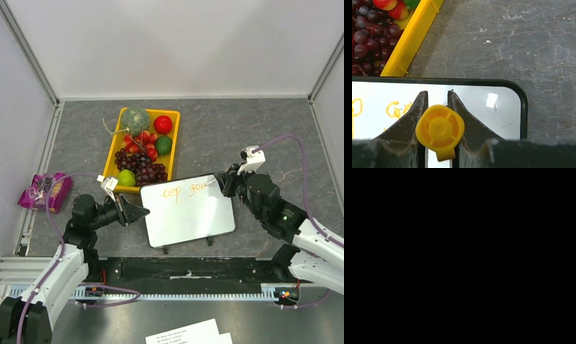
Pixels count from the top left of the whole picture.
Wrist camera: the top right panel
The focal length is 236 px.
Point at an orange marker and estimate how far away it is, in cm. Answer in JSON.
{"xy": [440, 131], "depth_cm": 8.1}
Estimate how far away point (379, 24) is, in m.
0.41
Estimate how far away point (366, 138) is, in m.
0.26
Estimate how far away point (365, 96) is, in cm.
24.6
